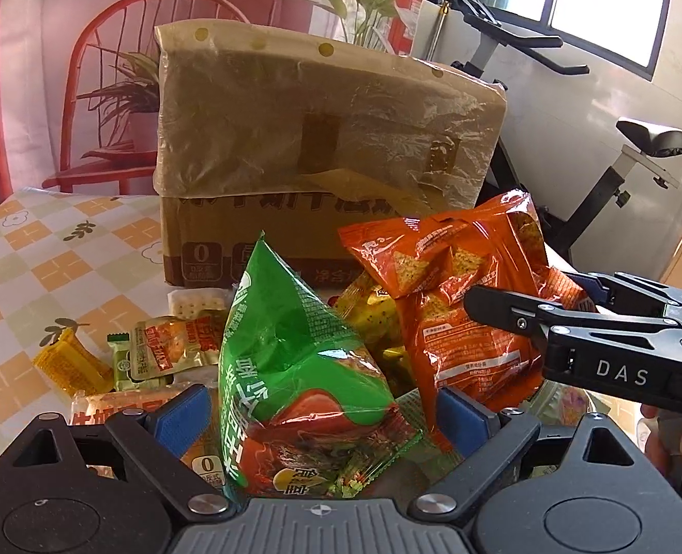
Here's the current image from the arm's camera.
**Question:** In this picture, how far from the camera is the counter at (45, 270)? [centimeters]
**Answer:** 31.7 cm

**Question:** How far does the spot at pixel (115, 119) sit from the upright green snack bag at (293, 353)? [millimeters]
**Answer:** 664 mm

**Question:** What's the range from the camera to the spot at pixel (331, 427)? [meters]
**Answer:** 0.132 m

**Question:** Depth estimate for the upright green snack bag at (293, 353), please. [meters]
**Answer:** 0.158 m

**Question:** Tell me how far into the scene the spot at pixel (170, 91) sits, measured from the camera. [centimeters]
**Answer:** 23.7 cm

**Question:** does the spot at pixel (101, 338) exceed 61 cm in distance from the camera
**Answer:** no

